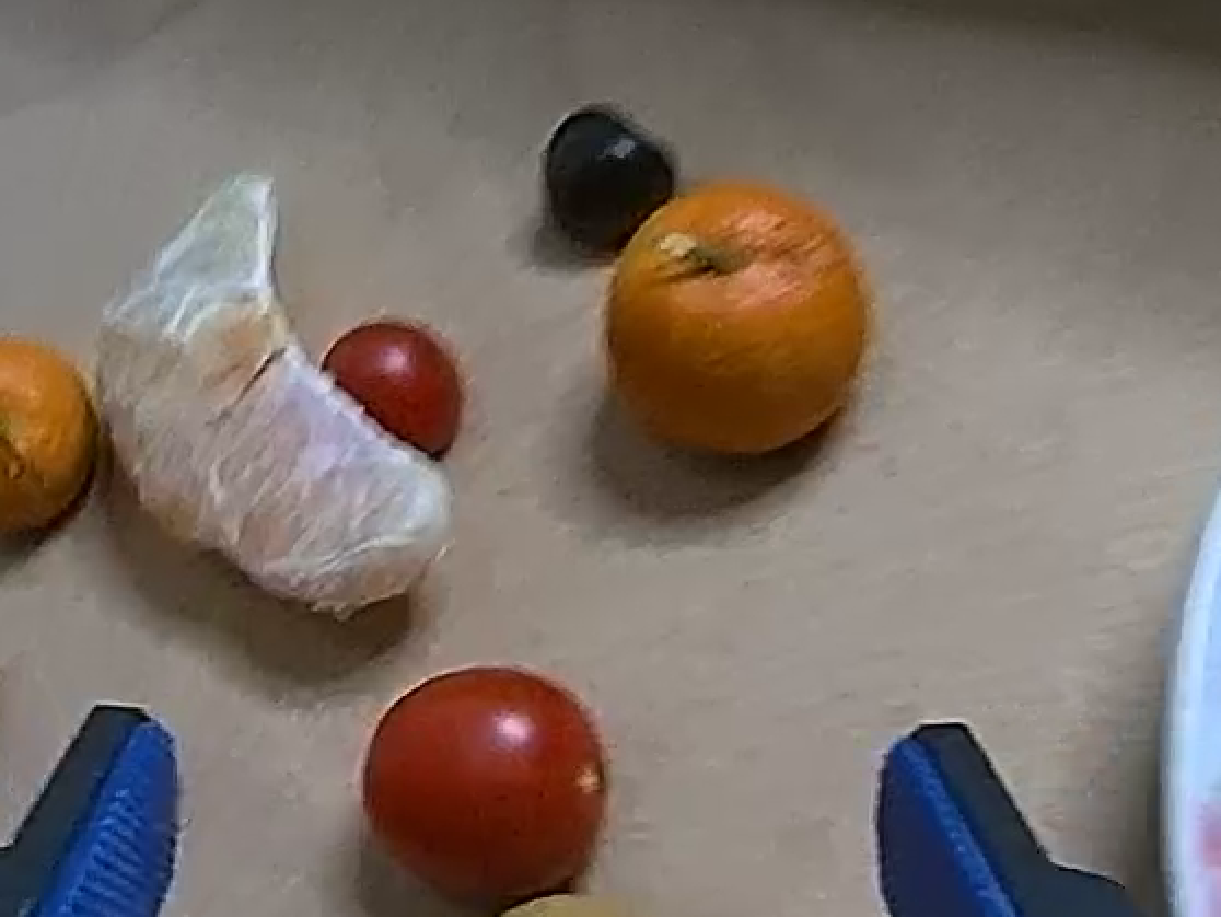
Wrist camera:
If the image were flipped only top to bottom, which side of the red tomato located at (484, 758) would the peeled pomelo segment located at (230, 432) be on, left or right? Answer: left
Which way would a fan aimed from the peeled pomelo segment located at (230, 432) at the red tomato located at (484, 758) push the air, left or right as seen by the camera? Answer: right
